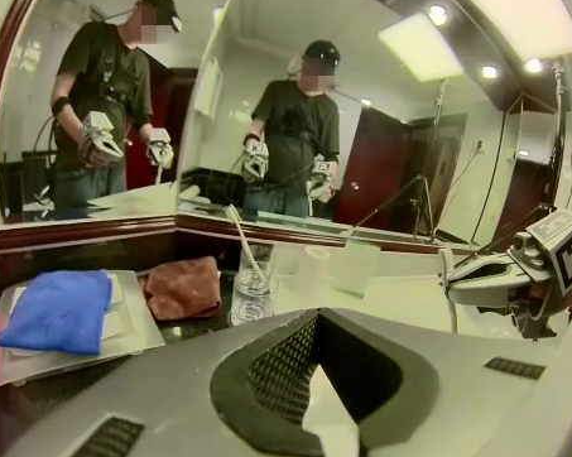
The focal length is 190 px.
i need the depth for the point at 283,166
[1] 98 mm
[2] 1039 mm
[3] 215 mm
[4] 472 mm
[2]
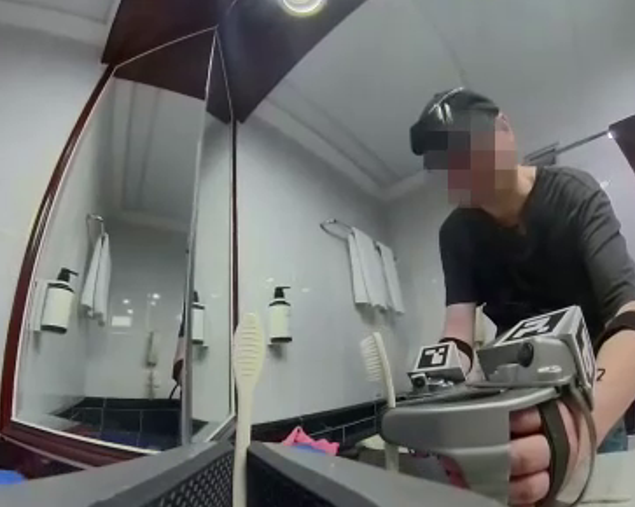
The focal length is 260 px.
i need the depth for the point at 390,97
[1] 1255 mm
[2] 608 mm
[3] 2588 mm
[1]
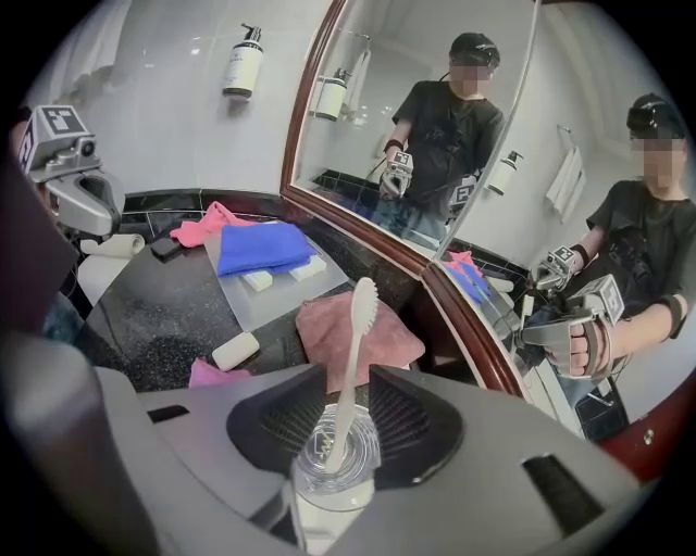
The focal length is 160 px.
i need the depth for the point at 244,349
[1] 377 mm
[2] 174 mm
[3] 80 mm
[2]
